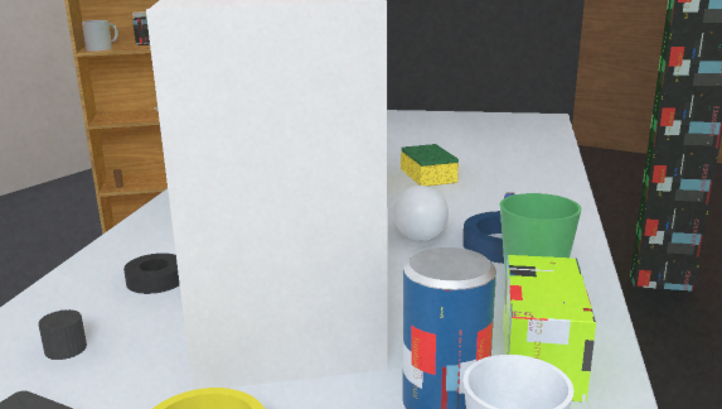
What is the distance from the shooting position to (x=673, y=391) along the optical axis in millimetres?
1782

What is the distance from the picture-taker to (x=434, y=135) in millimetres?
1341

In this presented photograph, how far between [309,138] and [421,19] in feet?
3.387

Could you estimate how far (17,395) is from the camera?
554 mm

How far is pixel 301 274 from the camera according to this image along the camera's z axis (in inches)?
21.81

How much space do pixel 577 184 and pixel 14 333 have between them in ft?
2.537

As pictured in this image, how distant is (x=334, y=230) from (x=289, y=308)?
75mm

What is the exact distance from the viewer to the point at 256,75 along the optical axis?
0.497 meters

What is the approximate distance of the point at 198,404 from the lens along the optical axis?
52.8cm

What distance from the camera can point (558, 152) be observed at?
121.9 centimetres

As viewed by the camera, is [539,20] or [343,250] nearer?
[343,250]

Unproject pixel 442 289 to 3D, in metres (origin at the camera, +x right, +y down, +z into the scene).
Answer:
(0.056, 0.058, 0.481)

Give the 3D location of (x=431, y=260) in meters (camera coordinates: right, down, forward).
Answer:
(0.051, 0.041, 0.514)

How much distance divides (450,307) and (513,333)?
8.4 centimetres

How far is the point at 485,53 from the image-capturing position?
4.855 feet

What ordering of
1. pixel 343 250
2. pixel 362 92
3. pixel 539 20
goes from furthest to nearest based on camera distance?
1. pixel 539 20
2. pixel 343 250
3. pixel 362 92

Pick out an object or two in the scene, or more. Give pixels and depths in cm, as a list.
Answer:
- can [445,330]: 49.1 cm
- cap [62,335]: 61.2 cm
